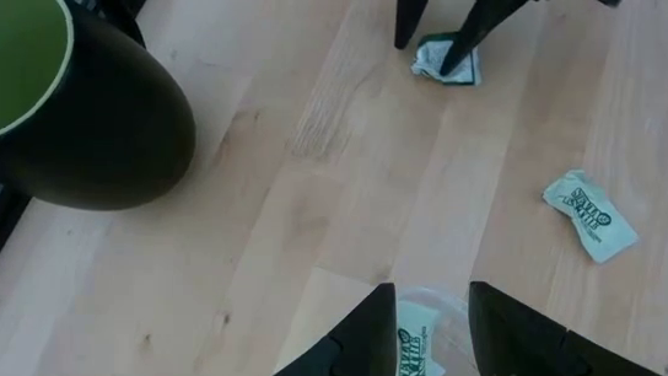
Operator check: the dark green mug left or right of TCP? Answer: Left
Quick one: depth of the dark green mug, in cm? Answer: About 18.7 cm
